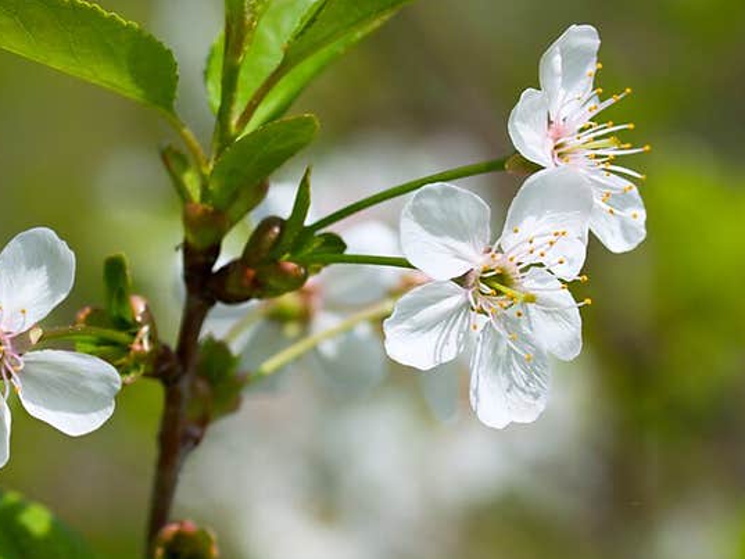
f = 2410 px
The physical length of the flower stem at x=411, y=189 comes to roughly 2.3 centimetres.
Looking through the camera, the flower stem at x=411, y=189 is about 25.5 centimetres away.
